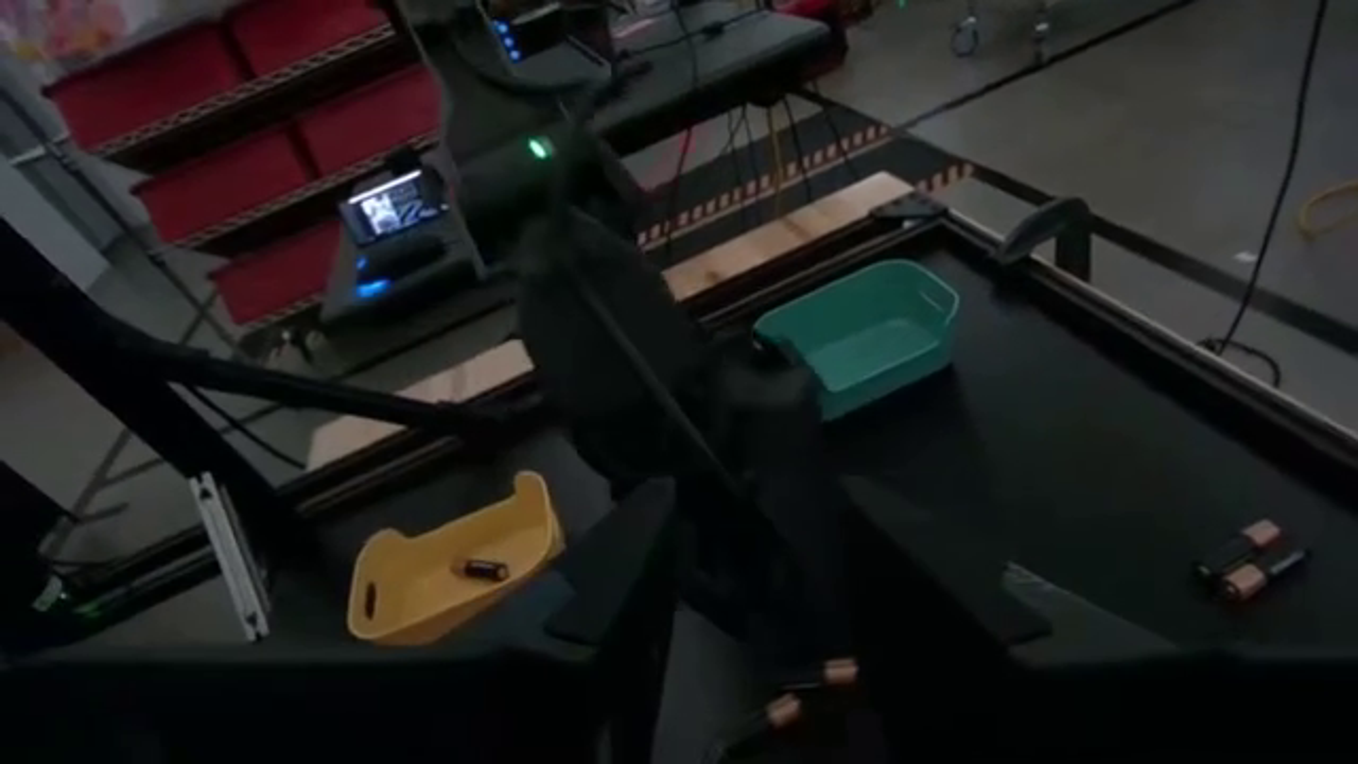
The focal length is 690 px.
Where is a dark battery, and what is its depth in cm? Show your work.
Position in the image: (1257, 533)
Edge pixels: (1200, 574), (1276, 524)
Size in pixels = √((1276 − 1200)² + (574 − 524)²) = 91 px
Physical size ≈ 5.2 cm
Distance = focal length × physical size ÷ size in pixels = 690 × 5.2 ÷ 91 = 39.4 cm
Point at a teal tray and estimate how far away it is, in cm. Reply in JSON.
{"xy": [864, 327], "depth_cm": 61.9}
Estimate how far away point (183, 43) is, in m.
1.955
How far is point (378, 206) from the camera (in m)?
1.017
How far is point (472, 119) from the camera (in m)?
0.318
